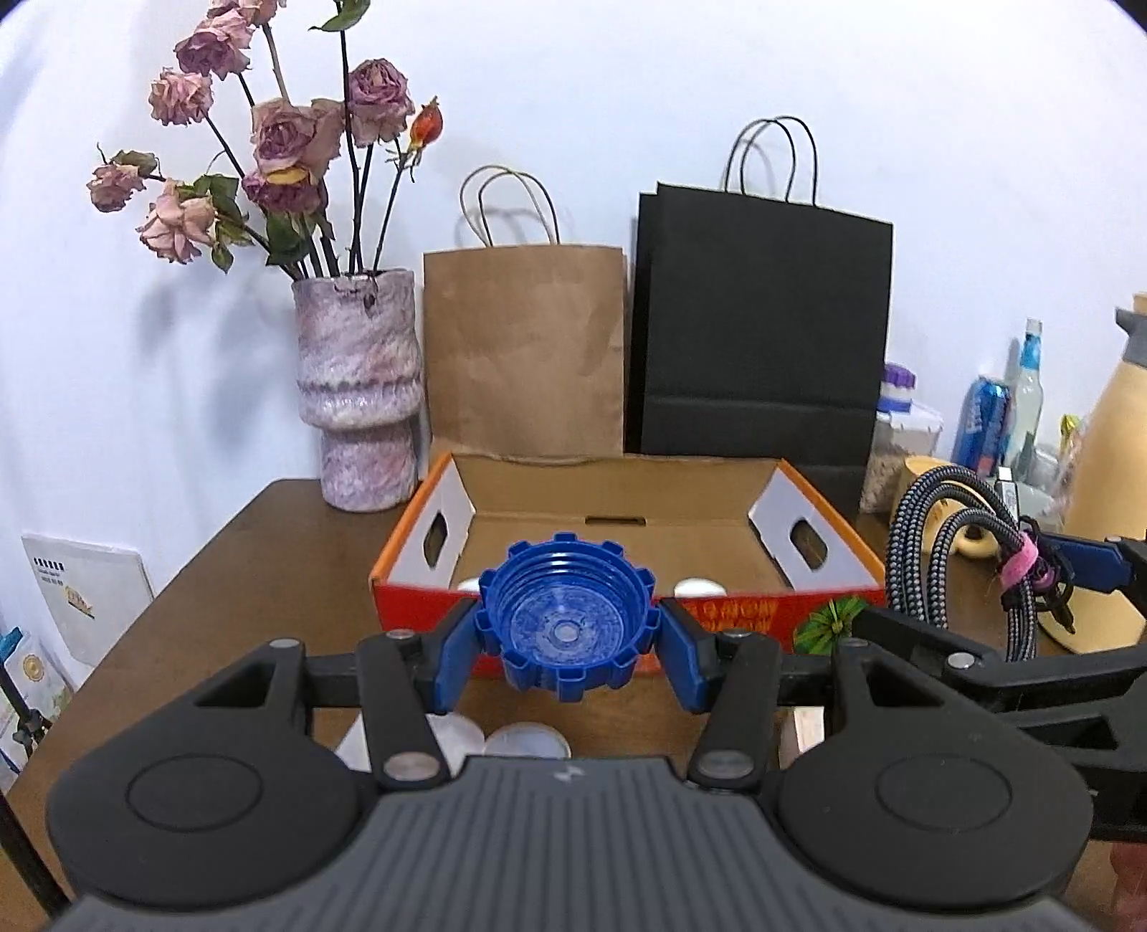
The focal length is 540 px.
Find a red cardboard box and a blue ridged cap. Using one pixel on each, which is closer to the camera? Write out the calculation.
Red cardboard box: at (846, 567), depth ≈ 35.5 cm
Blue ridged cap: at (566, 619), depth ≈ 15.3 cm
Compare the depths: 15.3 < 35.5
Answer: blue ridged cap
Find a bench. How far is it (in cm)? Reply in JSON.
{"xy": [237, 567], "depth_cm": 41.6}
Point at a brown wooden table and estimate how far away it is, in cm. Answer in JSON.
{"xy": [287, 531], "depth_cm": 48.4}
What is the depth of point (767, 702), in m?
0.077
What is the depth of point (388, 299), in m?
0.457
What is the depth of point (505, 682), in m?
0.319
